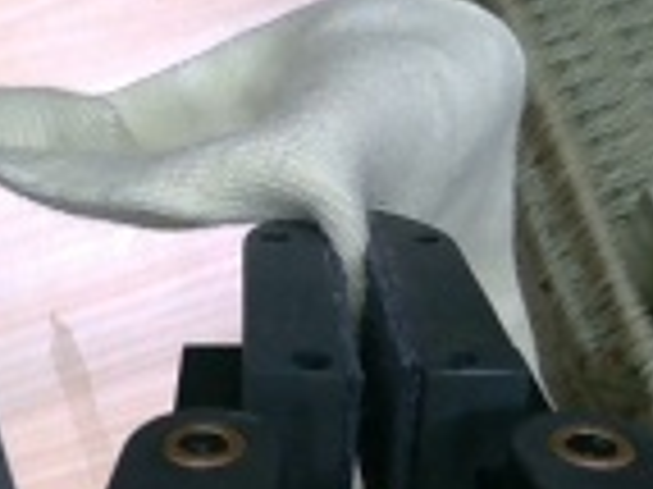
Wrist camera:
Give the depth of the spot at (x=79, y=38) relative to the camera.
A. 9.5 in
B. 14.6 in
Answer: B
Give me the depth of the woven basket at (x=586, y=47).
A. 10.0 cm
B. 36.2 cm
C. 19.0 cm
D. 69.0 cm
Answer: B
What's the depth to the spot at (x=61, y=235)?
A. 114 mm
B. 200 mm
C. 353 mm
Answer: C
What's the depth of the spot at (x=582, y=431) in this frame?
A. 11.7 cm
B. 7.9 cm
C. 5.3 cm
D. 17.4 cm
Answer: B
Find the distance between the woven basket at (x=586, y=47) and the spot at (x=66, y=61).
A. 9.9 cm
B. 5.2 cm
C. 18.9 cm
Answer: C
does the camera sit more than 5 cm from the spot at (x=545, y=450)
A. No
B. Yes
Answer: B
